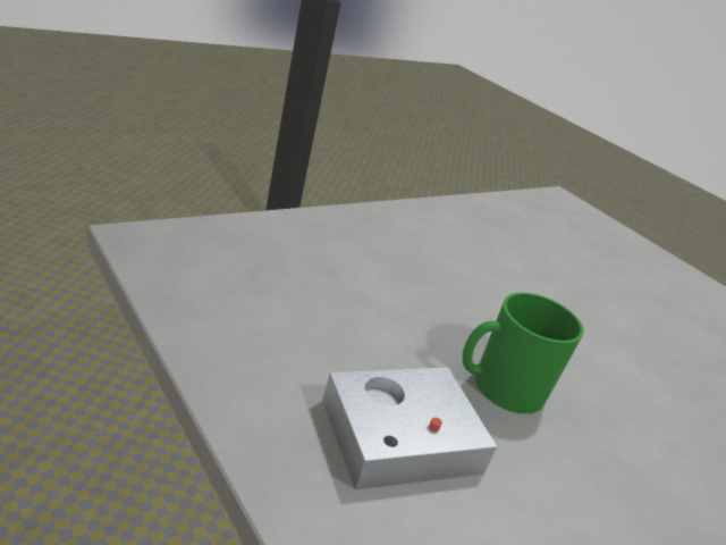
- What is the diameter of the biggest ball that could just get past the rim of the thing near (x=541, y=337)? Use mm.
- 72 millimetres.
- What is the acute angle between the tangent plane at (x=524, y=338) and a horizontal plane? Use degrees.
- 90°.
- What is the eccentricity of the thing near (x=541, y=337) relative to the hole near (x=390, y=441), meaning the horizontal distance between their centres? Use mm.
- 194 millimetres.
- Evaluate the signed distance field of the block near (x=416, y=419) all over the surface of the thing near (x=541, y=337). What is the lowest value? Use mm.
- 22 millimetres.
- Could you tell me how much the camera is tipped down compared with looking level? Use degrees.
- 30°.
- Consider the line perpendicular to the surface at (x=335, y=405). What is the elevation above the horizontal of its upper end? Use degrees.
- 0°.
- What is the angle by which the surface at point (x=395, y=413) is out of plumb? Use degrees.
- 90°.
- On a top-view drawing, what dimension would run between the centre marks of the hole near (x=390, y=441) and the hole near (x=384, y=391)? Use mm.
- 57 millimetres.
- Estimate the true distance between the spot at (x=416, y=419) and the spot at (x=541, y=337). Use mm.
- 138 millimetres.
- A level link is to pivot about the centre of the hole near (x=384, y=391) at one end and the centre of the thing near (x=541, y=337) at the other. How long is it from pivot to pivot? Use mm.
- 162 millimetres.
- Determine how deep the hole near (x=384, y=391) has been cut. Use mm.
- 12 millimetres.
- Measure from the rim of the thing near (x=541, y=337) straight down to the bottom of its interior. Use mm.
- 86 millimetres.
